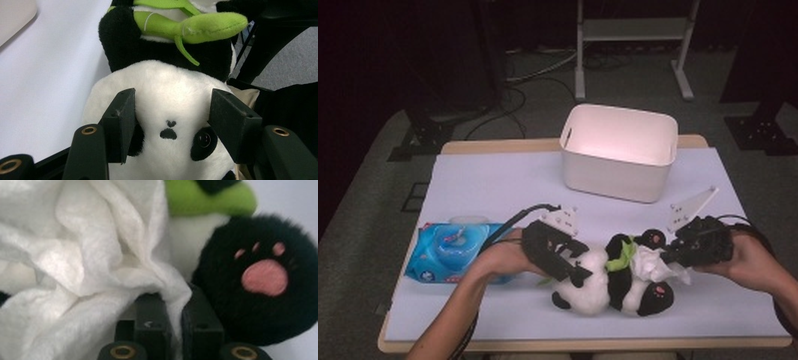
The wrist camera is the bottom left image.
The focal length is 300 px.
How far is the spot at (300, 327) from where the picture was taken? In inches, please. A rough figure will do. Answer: 5 inches
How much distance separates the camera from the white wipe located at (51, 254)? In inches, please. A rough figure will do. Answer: 4 inches
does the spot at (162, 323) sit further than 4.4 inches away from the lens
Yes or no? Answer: No
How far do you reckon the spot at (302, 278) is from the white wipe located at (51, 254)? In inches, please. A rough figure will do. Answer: 4 inches
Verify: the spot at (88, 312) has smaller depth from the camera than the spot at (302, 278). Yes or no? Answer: Yes
